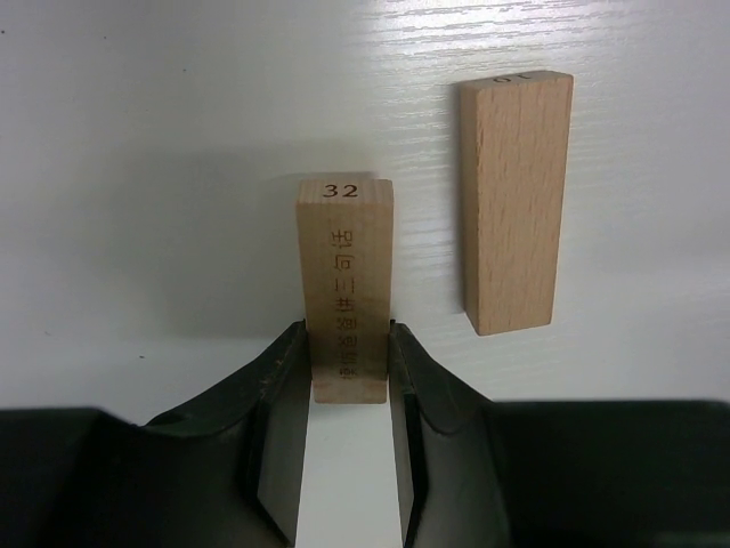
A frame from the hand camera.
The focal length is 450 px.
Which is further into the scene, the spot at pixel (91, 135) or the spot at pixel (410, 313)?
The spot at pixel (410, 313)
Depth of the spot at pixel (666, 380) from the viewer? A rough figure will do.
18 centimetres
Estimate depth: the spot at pixel (91, 255). A rough figure will do.
13 centimetres
The spot at pixel (705, 348) is how far from the camera? A rough figure will do.
17 centimetres
What's the range from the camera to the spot at pixel (217, 254)? A rough figure will do.
13 centimetres
Please tell me the depth of the spot at pixel (193, 355) as seen from the camera. A rough figure will do.
15 centimetres
